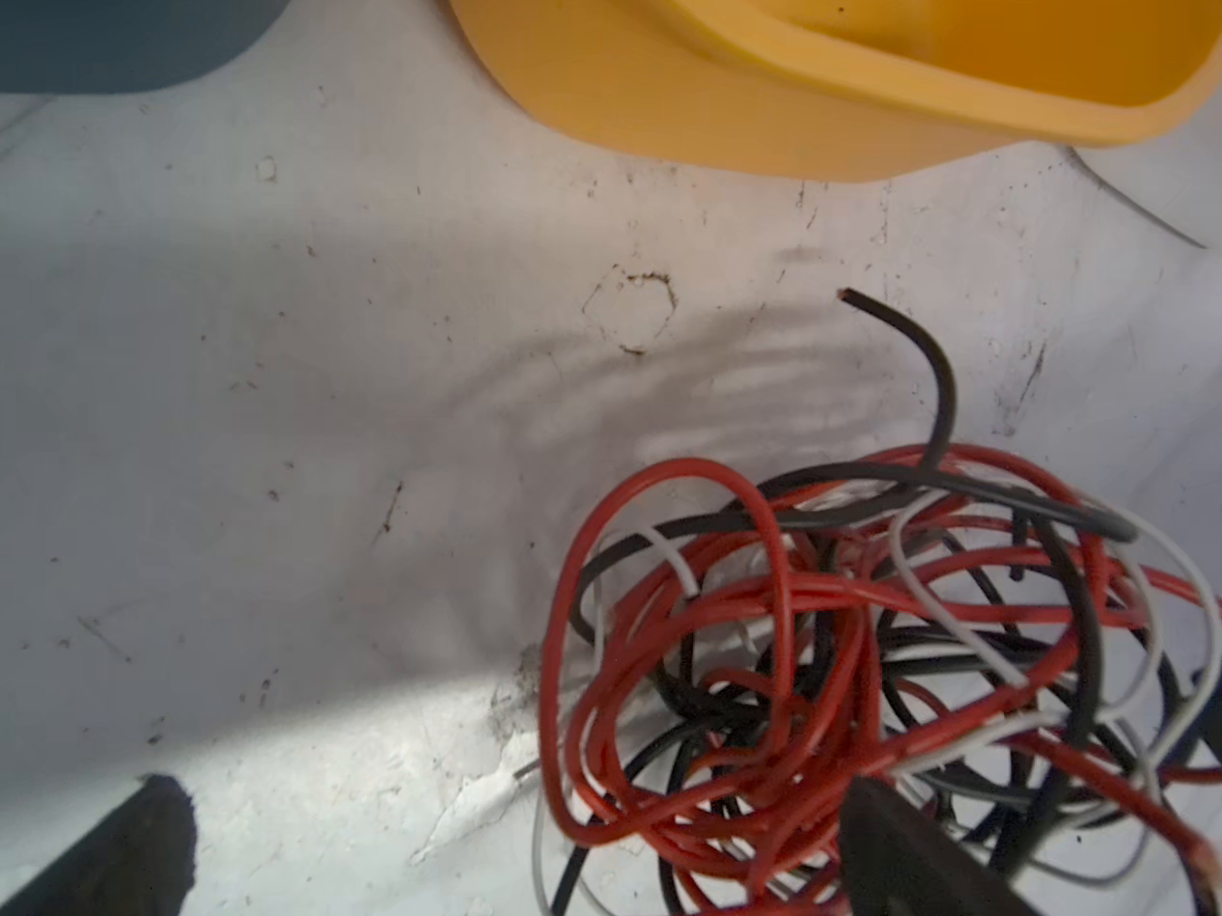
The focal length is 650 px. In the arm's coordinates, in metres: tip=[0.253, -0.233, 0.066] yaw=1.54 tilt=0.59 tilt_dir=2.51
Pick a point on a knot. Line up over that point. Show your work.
Knot: at (867, 680)
Going straight down, the gripper lands at: (435, 701)
Offset right in the picture: about 0.073 m
Offset up in the picture: about 0.010 m
Picture right, in the arm's axes = (cos(yaw), sin(yaw)) = (cos(1.54), sin(1.54)) = (0.031, 1.000)
Picture up, in the arm's axes = (-sin(yaw), cos(yaw)) = (-1.000, 0.031)
Move = offset right * picture right + offset up * picture up = 0.073 * (0.031, 1.000) + 0.010 * (-1.000, 0.031) = (-0.008, 0.073) m
Target = tip + move = (0.253, -0.233) + (-0.008, 0.073) = (0.245, -0.160) m
Distance to move = sqrt((-0.008)^2 + 0.073^2) = 0.073 m
Lined up already (within 0.02 m)? 0.073 >= 0.02, so no
